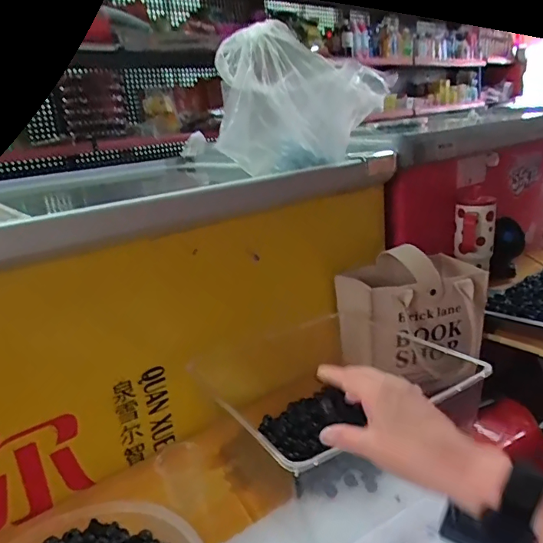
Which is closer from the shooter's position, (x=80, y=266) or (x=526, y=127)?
(x=80, y=266)

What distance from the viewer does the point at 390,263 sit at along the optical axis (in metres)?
0.865

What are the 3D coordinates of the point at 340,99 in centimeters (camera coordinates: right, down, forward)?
(14.1, -34.9, 94.8)

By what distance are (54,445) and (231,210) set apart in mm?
452

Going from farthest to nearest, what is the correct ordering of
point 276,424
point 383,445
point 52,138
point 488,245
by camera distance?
point 52,138 → point 488,245 → point 276,424 → point 383,445

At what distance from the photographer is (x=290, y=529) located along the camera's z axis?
1.893 feet

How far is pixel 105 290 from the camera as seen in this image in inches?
28.73

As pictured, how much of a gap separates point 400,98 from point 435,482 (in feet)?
8.419

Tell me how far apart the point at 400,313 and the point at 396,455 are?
47.7cm

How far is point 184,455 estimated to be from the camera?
2.168ft

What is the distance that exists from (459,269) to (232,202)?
1.476 ft

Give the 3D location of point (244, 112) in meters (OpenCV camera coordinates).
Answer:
(-0.051, -0.298, 0.875)

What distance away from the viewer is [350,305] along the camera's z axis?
893 mm

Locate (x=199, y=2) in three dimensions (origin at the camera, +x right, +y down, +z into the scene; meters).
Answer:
(-0.367, -1.375, 2.391)

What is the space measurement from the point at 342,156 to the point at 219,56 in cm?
31.5

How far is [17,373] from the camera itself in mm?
668

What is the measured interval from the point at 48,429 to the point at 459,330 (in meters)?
0.699

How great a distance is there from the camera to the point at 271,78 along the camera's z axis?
0.877m

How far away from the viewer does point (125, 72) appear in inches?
86.94

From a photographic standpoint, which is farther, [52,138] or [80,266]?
[52,138]

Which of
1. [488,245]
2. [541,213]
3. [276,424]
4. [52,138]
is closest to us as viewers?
[276,424]

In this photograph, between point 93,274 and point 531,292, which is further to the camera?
point 531,292

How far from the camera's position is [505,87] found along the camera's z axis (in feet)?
7.902
